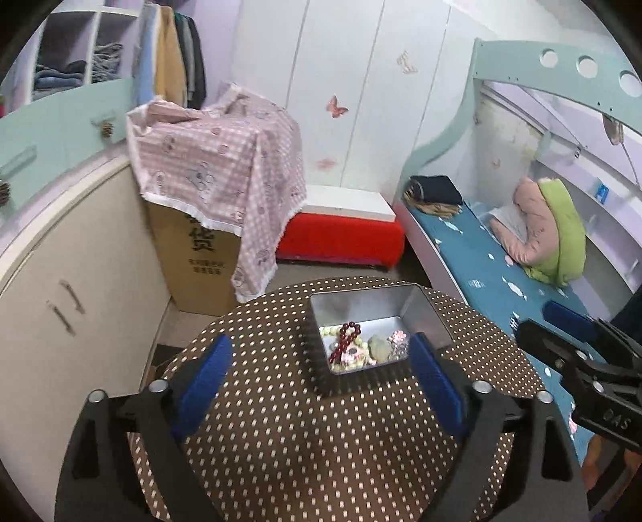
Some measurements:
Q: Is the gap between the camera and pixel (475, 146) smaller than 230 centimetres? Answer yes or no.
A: Yes
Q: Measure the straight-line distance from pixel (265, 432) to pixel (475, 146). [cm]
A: 187.7
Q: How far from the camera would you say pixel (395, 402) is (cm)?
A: 24.5
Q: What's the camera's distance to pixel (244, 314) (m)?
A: 0.308
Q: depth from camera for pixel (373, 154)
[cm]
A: 139.6
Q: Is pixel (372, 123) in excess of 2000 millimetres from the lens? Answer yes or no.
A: No
